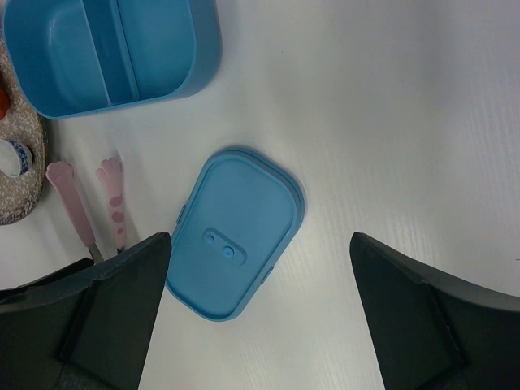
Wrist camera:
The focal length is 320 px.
1. To drag the speckled plate at x=22, y=125 toward the middle of the image, which side of it do you hold, right or left?
right
2. Pushing it away from the image centre, which direction does the speckled plate at x=22, y=125 go: right or left?
left
